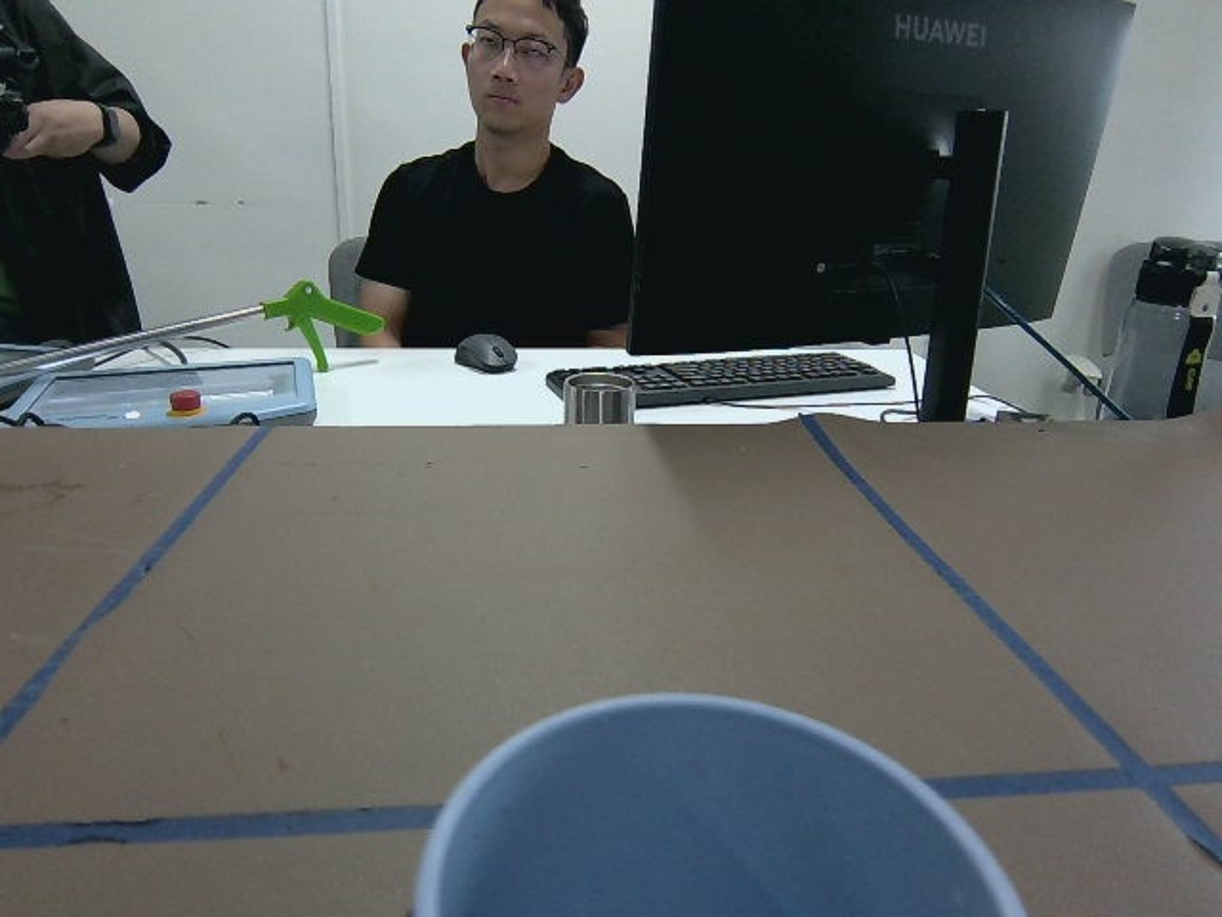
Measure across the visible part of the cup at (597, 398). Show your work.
Actual size ~ 5.6 cm
Endpoints: (564, 398), (634, 398)
Size in pixels = 634 - 564 = 70 px
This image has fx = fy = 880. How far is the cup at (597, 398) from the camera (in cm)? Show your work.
Distance = focal length * actual size / size in pixels = 880 * 5.6 / 70 = 70.4 cm
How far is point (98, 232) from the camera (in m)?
1.56
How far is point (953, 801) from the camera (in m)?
0.29
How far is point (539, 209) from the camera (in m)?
1.37
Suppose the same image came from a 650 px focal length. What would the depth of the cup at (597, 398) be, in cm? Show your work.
Distance = focal length * actual size / size in pixels = 650 * 5.6 / 70 = 52.0 cm
